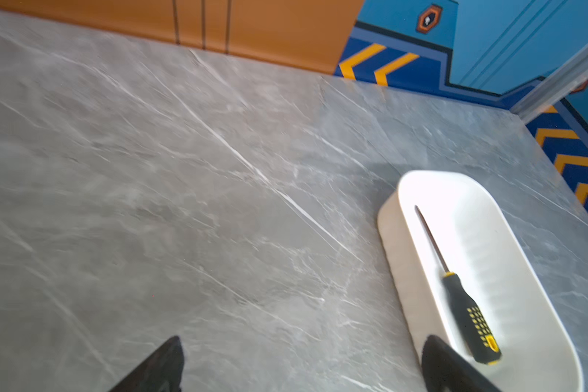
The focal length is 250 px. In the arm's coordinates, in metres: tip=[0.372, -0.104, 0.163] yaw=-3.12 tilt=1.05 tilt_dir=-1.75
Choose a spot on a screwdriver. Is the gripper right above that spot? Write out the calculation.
Screwdriver: at (476, 332)
Spot straight below the gripper: (254, 361)
Error right in the image: about 0.239 m
Error up in the image: about 0.027 m
Image right, in the arm's axes = (cos(yaw), sin(yaw)) = (cos(-3.12), sin(-3.12)) = (-1.000, -0.022)
Image up, in the arm's axes = (-sin(yaw), cos(yaw)) = (0.022, -1.000)
Move = error right * image right + error up * image up = 0.239 * (-1.000, -0.022) + 0.027 * (0.022, -1.000) = (-0.238, -0.032) m
Target = tip + move = (0.372, -0.104) + (-0.238, -0.032) = (0.134, -0.136) m
Distance to move = sqrt((-0.238)^2 + (-0.032)^2) = 0.240 m
Lined up (within 0.02 m)? 0.240 >= 0.02, so no
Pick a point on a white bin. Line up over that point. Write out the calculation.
White bin: at (537, 373)
Spot straight below the gripper: (254, 361)
Error right in the image: about 0.315 m
Error up in the image: about -0.010 m
Image right, in the arm's axes = (cos(yaw), sin(yaw)) = (cos(-3.12), sin(-3.12)) = (-1.000, -0.022)
Image up, in the arm's axes = (-sin(yaw), cos(yaw)) = (0.022, -1.000)
Move = error right * image right + error up * image up = 0.315 * (-1.000, -0.022) + (-0.010) * (0.022, -1.000) = (-0.315, 0.003) m
Target = tip + move = (0.372, -0.104) + (-0.315, 0.003) = (0.057, -0.101) m
Distance to move = sqrt((-0.315)^2 + 0.003^2) = 0.315 m
Lined up before moving (within 0.02 m)? 0.315 >= 0.02, so no
